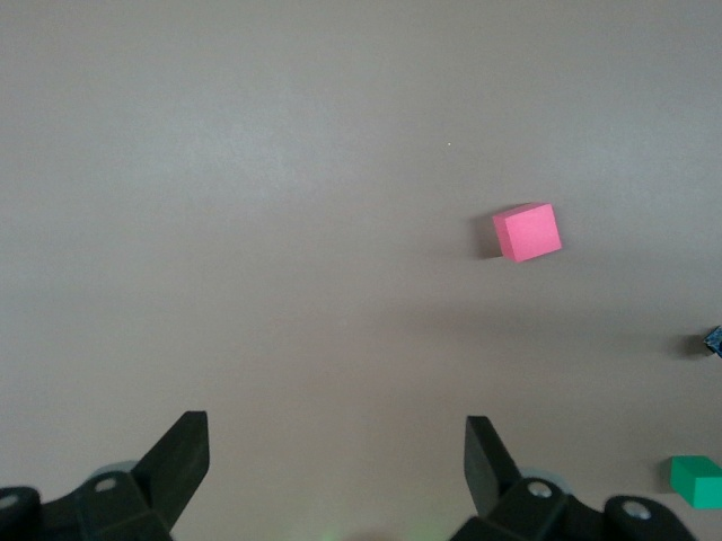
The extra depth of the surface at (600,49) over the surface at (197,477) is 41.2 centimeters.
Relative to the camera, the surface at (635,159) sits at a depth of 58.0 centimeters.
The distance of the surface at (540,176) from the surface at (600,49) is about 17.3 centimeters.
